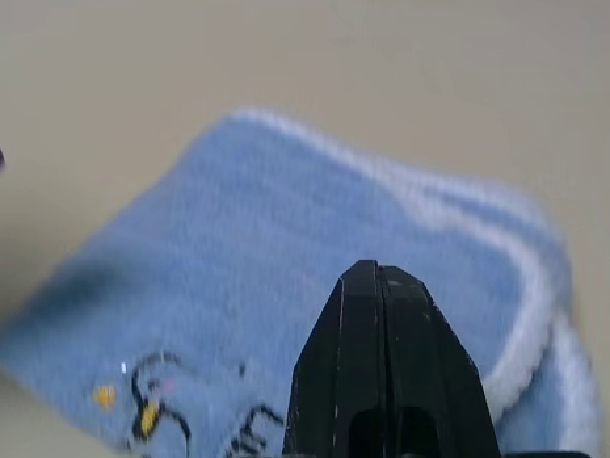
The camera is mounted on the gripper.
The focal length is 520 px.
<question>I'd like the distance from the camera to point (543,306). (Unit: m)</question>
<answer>Point (543,306) sits 0.129 m from the camera.</answer>
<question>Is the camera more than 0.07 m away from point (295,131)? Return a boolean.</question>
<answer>True</answer>
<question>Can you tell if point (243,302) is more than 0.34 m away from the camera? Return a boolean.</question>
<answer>False</answer>
